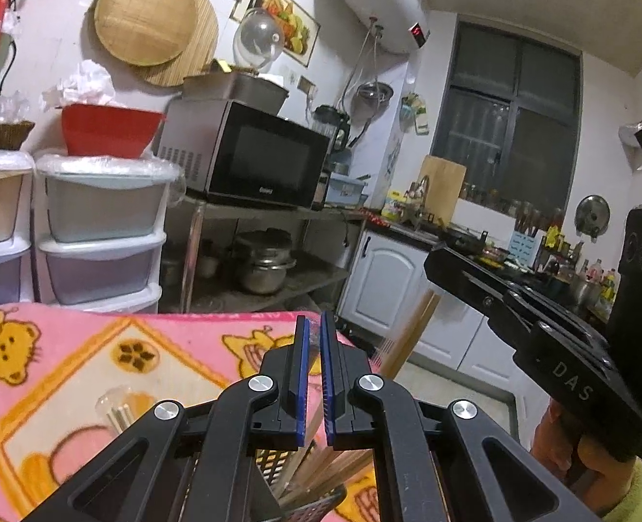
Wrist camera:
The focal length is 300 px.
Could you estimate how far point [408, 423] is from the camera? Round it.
roughly 6 centimetres
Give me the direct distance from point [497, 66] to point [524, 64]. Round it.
roughly 27 centimetres
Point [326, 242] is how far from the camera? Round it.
roughly 188 centimetres
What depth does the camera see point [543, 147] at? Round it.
roughly 171 centimetres
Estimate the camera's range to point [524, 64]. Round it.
roughly 163 centimetres
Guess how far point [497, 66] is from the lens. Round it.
roughly 176 centimetres
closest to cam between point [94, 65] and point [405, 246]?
point [94, 65]
